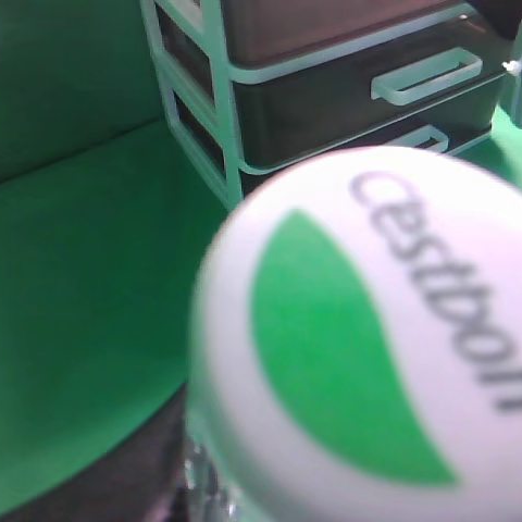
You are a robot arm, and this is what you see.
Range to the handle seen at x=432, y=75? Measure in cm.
Approximately 48.7 cm.
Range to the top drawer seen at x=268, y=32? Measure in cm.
Approximately 37.6 cm.
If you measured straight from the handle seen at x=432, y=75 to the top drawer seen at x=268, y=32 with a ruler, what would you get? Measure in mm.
Around 178 mm.
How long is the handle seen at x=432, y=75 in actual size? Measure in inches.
Maybe 4.2 in.
